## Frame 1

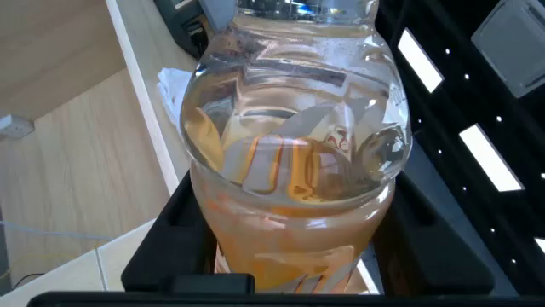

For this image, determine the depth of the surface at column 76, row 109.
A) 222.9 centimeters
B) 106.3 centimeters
B)
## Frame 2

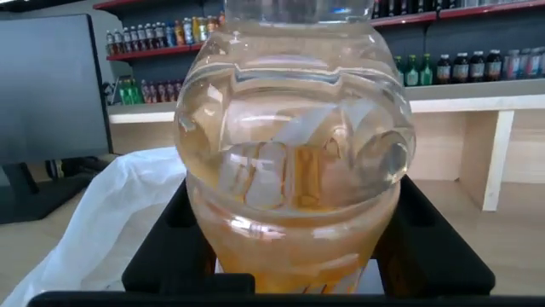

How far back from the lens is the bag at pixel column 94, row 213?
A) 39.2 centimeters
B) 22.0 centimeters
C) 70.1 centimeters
A)
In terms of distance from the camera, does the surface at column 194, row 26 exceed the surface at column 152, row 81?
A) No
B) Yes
A)
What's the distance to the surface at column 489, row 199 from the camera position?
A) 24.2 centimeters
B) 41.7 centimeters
B)
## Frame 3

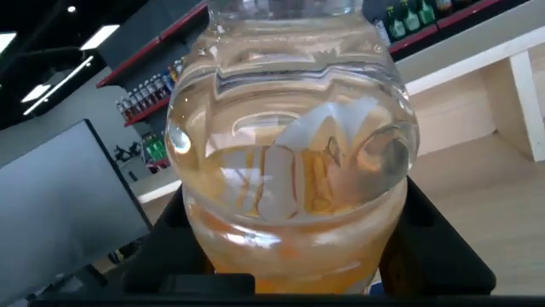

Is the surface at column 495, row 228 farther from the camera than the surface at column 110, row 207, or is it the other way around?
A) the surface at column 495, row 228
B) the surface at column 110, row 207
B)
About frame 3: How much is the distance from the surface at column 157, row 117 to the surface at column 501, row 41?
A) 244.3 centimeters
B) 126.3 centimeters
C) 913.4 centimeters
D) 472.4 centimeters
A)
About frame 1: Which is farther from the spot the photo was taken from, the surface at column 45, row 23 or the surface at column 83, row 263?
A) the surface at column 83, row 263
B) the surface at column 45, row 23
B)
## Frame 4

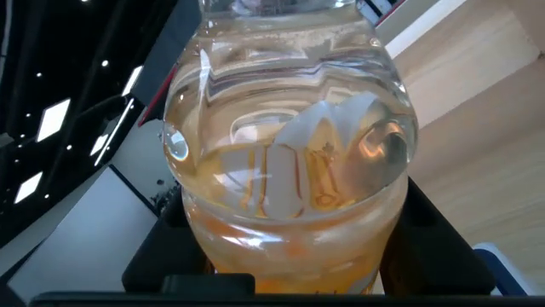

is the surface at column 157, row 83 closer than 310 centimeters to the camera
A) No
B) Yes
B)
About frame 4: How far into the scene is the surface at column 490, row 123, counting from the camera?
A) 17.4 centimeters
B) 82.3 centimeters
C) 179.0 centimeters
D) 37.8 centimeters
D)
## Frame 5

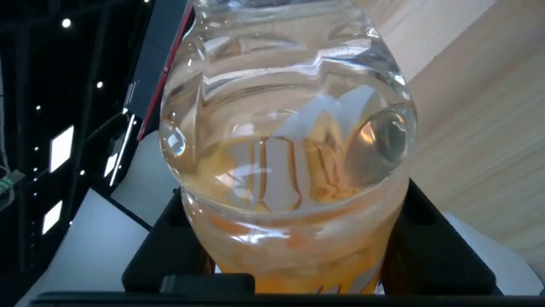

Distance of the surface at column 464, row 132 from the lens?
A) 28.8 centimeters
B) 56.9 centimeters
A)
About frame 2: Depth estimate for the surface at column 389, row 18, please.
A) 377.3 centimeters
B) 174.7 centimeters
B)
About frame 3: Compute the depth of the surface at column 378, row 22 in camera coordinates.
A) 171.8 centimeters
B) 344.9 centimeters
A)
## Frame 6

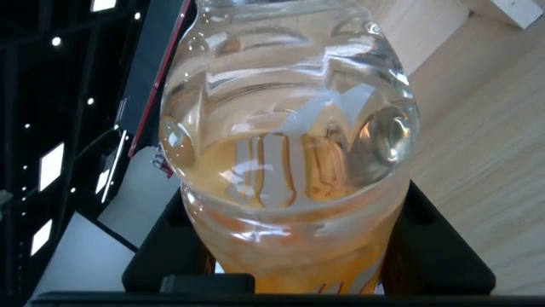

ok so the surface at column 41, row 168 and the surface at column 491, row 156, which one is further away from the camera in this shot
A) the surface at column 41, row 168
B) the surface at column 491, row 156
A)
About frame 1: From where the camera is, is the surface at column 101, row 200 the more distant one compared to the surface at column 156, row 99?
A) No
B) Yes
B)
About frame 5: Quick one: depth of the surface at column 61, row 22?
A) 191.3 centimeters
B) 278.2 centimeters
B)
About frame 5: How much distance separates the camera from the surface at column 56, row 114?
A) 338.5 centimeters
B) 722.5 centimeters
A)
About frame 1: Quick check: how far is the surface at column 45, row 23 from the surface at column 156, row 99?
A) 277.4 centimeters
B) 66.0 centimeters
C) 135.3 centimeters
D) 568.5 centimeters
B)
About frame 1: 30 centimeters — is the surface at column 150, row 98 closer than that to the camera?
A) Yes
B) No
B)
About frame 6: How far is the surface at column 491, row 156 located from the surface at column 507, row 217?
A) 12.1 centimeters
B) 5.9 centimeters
B)
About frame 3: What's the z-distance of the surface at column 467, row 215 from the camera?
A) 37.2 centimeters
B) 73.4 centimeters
A)
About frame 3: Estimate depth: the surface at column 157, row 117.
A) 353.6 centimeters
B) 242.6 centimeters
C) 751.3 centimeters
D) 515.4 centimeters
B)
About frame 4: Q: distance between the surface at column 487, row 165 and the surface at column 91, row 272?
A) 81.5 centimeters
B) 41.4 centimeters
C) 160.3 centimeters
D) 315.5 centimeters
A)
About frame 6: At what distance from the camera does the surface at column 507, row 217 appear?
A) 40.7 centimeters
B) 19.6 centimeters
B)
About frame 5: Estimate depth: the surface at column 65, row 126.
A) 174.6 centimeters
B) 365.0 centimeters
B)
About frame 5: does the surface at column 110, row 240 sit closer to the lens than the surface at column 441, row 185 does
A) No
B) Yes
A)
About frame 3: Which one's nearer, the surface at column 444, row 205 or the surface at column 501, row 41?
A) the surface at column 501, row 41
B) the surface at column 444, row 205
A)
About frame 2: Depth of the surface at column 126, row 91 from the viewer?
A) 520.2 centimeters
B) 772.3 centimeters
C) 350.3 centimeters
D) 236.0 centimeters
D)
